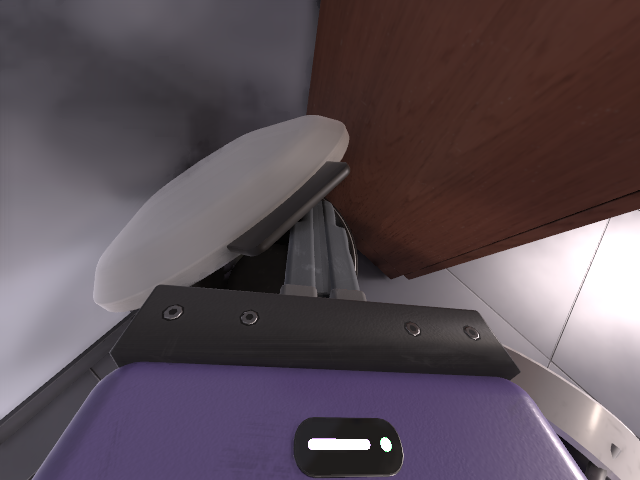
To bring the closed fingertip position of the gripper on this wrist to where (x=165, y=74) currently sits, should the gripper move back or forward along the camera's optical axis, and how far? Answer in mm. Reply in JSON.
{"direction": "forward", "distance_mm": 80}

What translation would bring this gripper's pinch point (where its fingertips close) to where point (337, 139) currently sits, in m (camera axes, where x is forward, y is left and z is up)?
(0.009, -0.016, 0.055)

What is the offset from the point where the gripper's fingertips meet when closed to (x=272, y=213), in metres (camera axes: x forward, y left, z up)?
(-0.030, 0.020, 0.000)

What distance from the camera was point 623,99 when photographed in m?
0.19

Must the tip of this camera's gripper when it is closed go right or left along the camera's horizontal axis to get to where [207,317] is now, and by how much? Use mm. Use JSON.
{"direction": "left", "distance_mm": 23}

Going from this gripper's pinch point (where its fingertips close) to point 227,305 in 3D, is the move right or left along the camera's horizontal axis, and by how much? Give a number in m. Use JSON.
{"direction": "left", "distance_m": 0.019}

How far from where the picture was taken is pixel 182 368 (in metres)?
0.05

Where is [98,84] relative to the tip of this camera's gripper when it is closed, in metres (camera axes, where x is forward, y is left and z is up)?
(0.046, 0.180, 0.116)

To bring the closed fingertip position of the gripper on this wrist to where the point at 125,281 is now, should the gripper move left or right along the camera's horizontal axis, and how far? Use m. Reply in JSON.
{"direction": "left", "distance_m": 0.103}

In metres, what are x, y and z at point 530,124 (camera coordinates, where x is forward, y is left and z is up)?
(0.238, -0.209, 0.115)

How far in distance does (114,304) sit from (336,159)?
0.16 meters

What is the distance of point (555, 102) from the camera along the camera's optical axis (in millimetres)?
215

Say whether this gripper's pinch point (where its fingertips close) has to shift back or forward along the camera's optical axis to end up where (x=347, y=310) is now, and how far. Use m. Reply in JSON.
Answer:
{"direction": "back", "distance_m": 0.087}

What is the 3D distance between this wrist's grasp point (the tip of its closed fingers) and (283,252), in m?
0.51

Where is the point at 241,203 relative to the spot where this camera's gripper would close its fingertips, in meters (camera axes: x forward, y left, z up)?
(-0.027, 0.037, 0.006)

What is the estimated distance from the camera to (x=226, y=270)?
569 millimetres

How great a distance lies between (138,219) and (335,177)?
0.14m

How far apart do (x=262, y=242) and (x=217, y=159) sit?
98mm

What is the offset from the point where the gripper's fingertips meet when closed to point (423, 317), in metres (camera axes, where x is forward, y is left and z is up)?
(-0.084, -0.034, -0.036)

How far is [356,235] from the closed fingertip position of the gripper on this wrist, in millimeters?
519
